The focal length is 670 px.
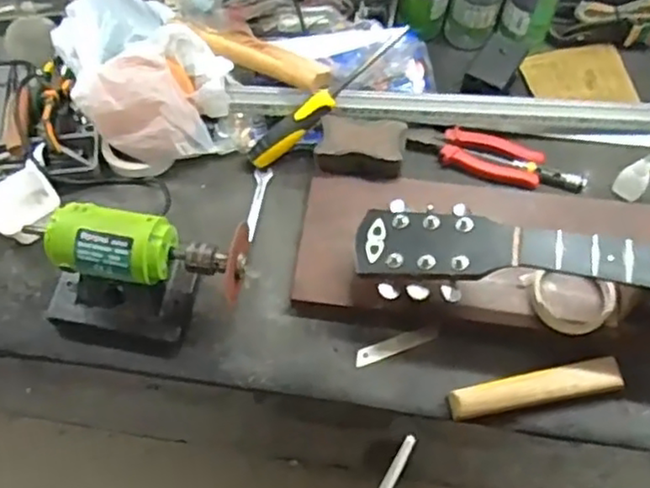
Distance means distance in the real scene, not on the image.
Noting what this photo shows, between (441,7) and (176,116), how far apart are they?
0.385 meters

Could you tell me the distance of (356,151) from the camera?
2.638 ft

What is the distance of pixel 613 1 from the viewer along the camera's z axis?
91.4 centimetres

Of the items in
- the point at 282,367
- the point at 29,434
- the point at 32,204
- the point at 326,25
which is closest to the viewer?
the point at 282,367

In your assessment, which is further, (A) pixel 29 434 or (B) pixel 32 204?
(A) pixel 29 434

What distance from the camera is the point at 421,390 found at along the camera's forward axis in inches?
28.61

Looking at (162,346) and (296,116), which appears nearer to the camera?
(162,346)

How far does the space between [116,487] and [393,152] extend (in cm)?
109.3

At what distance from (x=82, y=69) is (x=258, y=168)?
9.86 inches

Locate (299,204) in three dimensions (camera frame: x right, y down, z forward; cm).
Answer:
(-3.1, -4.9, 81.8)

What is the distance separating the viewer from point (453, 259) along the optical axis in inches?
26.38

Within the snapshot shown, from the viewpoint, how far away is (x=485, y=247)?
2.201 feet

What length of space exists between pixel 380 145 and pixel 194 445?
37.75 inches

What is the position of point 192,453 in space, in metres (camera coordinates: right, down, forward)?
(-0.295, 0.467, 1.499)

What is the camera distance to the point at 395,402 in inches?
28.54

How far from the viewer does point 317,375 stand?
73.5 cm

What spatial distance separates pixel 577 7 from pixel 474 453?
2.981 feet

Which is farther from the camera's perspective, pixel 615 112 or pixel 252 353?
pixel 615 112

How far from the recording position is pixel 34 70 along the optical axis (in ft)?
3.016

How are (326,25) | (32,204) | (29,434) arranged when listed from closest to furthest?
(32,204) < (326,25) < (29,434)

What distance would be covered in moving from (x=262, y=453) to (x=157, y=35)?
3.374 ft

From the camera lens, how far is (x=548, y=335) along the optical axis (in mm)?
742

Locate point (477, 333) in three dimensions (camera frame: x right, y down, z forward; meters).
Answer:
(0.172, 0.101, 0.757)
